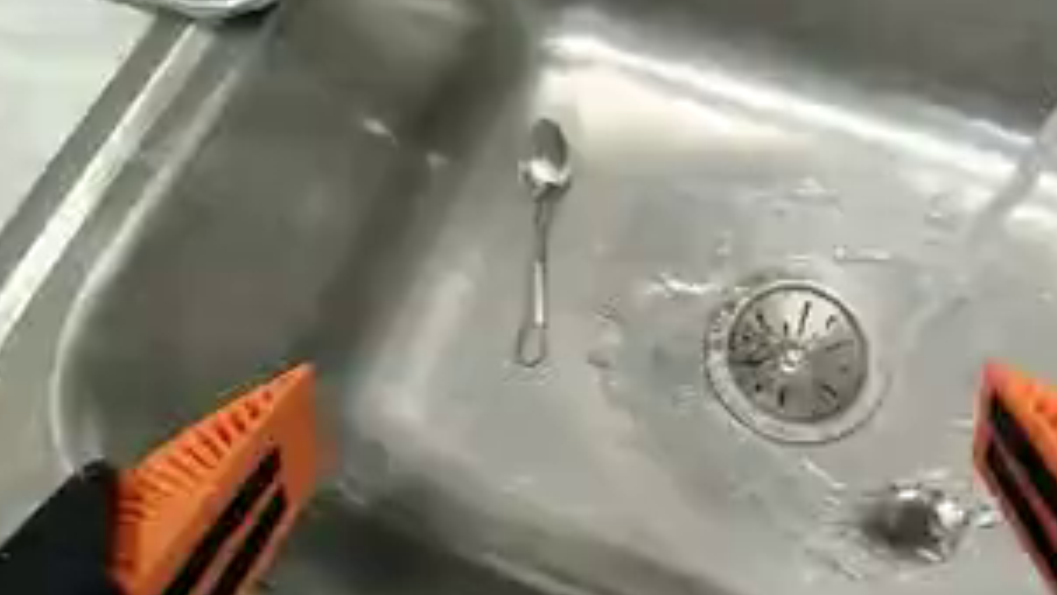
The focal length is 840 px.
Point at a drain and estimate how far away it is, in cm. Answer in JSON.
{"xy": [785, 355], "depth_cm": 50.5}
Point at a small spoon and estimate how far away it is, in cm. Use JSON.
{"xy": [544, 169], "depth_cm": 54.5}
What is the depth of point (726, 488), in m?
0.48
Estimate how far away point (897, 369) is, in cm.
49.6
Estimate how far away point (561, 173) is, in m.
0.55
